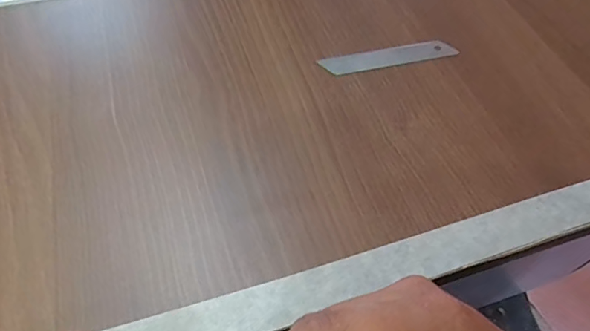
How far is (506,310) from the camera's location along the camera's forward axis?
0.538 m

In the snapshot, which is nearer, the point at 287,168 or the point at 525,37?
the point at 287,168

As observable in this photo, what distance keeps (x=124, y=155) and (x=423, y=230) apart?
0.184 metres

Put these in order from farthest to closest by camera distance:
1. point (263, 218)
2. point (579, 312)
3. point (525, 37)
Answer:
point (579, 312)
point (525, 37)
point (263, 218)

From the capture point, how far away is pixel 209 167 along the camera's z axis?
0.268 metres

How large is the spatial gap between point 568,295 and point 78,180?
0.819 metres

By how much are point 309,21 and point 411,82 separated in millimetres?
98

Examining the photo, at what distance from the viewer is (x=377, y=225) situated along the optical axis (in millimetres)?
248

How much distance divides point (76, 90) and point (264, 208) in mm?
160

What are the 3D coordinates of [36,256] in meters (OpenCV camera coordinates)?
(-0.136, 0.048, 0.236)

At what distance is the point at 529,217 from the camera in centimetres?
24.9

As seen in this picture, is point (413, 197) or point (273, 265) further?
point (413, 197)

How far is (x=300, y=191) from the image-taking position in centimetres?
26.0

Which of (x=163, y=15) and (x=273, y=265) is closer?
(x=273, y=265)

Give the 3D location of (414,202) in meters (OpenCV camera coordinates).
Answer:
(0.070, 0.022, 0.256)

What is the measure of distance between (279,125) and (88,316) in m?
0.152

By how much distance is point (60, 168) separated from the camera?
26.6 centimetres

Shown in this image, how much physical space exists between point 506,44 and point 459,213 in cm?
16.3

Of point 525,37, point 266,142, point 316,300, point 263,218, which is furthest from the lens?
point 525,37

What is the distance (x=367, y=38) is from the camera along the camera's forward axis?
1.106ft

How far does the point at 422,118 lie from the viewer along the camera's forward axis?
0.291 meters

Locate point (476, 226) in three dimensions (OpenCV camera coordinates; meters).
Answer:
(0.103, 0.035, 0.246)

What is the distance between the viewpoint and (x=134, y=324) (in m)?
0.217
